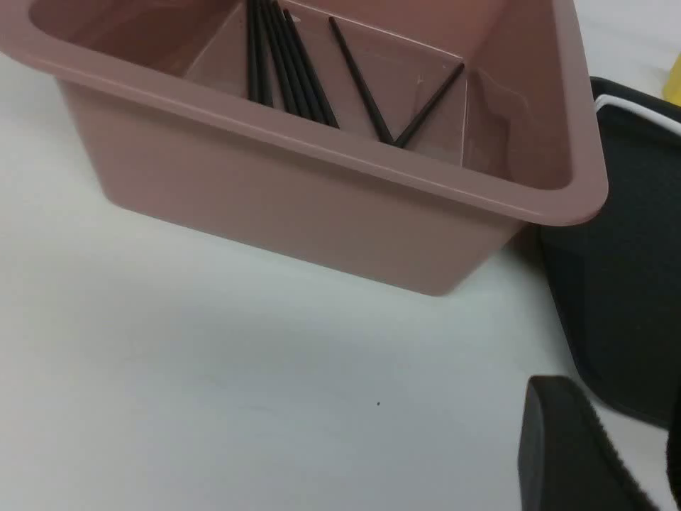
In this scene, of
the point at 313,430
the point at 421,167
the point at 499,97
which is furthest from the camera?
the point at 499,97

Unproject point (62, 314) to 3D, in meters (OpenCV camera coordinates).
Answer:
(-0.103, 0.022, 0.246)

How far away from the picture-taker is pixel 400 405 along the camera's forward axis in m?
0.251

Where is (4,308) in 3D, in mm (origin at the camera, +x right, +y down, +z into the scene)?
(-122, 19, 242)

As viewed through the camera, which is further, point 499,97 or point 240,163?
point 499,97

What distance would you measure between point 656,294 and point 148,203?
0.255m

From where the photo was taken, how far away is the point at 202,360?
24.6 centimetres

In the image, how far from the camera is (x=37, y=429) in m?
0.215

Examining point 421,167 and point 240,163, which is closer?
point 421,167

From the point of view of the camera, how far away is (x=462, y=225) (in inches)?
9.40

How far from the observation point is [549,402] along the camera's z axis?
0.099m

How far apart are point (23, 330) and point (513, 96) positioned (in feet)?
0.840

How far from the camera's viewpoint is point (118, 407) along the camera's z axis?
0.740 feet

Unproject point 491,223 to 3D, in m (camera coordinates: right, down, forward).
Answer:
(0.056, -0.012, 0.234)

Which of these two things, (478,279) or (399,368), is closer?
(399,368)

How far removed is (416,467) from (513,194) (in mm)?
105

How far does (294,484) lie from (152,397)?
0.194 feet

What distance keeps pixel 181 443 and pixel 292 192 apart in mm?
98

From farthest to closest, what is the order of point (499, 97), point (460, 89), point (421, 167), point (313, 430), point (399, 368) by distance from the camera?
point (460, 89)
point (499, 97)
point (399, 368)
point (313, 430)
point (421, 167)

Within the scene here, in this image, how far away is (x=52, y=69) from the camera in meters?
0.204

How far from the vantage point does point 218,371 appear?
24.4cm

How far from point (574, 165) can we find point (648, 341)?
0.117 meters

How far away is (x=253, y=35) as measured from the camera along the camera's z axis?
40.9cm
